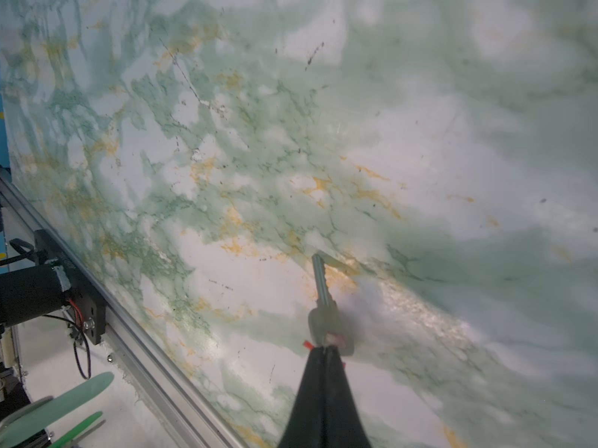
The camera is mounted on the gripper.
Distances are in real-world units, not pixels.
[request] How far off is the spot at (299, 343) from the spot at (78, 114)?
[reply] 326 mm
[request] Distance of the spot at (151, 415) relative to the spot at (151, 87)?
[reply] 338 mm
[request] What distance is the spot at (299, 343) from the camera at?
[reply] 169 mm
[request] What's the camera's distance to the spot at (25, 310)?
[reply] 344 mm
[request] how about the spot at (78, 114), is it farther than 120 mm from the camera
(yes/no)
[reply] Yes
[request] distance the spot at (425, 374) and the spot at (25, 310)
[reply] 454 mm
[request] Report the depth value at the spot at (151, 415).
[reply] 320 mm
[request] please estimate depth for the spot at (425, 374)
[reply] 125 mm
